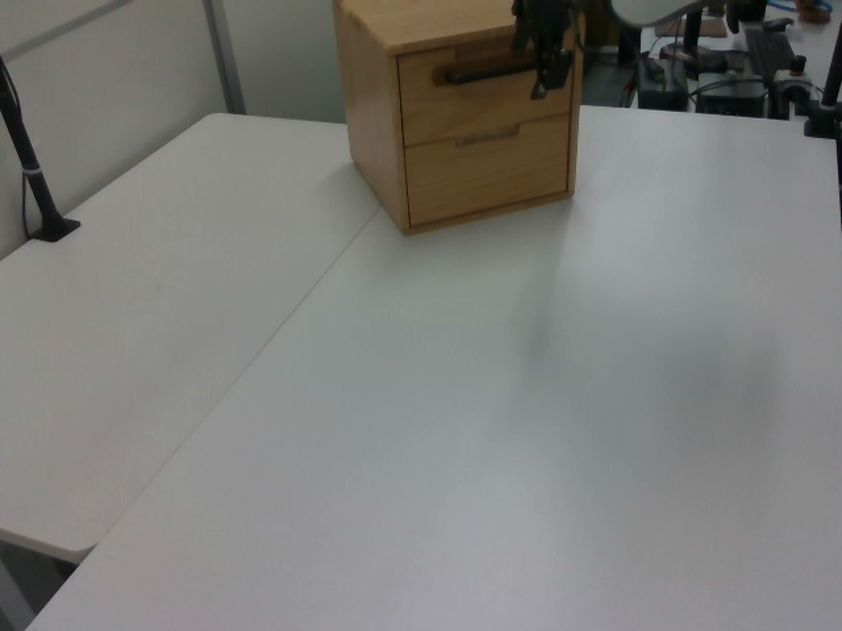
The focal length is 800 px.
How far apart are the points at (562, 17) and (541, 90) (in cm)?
11.4
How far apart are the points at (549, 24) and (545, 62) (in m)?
0.06
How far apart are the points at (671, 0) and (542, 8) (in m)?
0.21
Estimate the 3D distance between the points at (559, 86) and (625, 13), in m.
0.22
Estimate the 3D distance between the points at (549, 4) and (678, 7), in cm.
19.7
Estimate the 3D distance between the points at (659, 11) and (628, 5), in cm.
3.5
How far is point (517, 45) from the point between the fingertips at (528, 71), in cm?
4.4
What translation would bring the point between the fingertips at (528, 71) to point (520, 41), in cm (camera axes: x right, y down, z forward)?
-1.1, -4.5, 0.2
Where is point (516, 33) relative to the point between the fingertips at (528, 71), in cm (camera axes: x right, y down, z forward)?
-1.9, -5.1, -1.4
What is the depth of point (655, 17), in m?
0.88
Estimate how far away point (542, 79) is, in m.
1.11
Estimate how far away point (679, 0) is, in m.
0.86
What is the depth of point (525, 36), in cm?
116.6
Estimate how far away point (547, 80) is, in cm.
108.7
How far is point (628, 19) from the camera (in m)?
0.89
